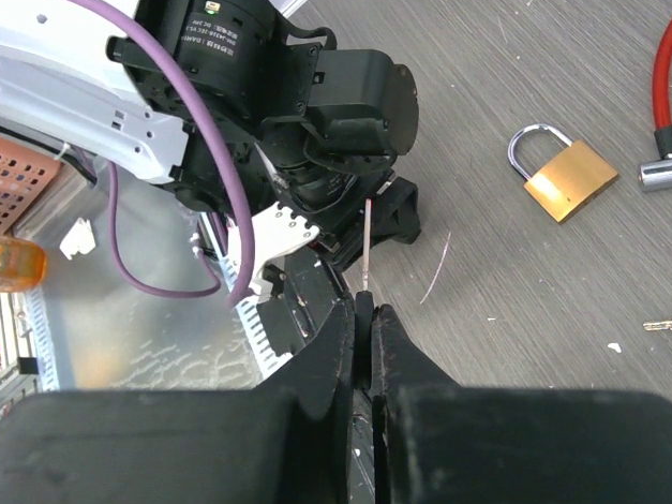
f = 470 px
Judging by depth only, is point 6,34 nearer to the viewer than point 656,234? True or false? true
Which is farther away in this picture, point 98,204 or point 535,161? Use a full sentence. Of point 98,204 and point 535,161, the more distant from the viewpoint is point 98,204.
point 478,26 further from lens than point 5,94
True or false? true
